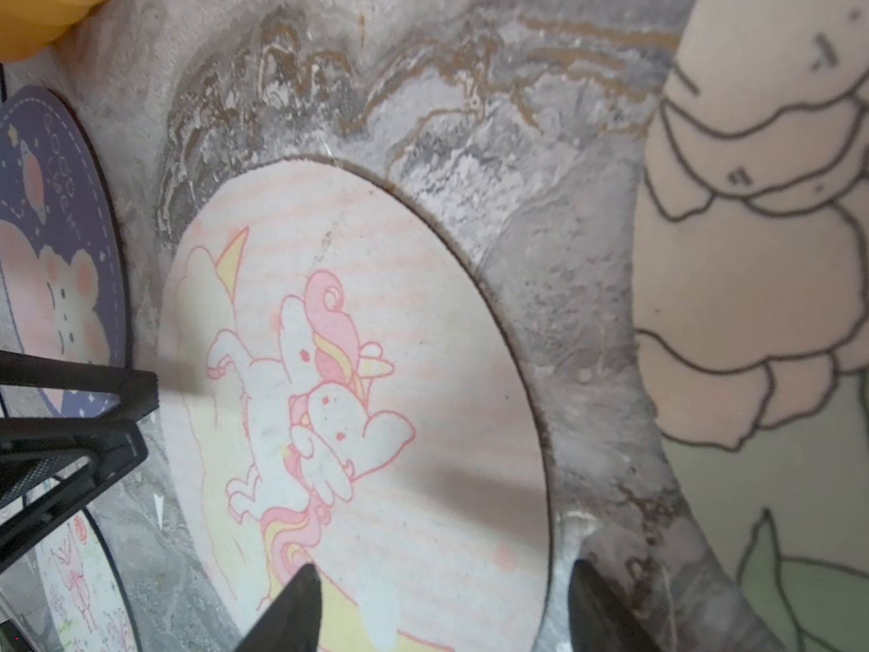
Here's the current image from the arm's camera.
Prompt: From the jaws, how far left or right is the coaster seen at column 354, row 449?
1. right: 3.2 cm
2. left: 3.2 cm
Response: 2. left: 3.2 cm

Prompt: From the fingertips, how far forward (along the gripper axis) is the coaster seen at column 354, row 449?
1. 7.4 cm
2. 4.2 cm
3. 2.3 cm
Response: 2. 4.2 cm

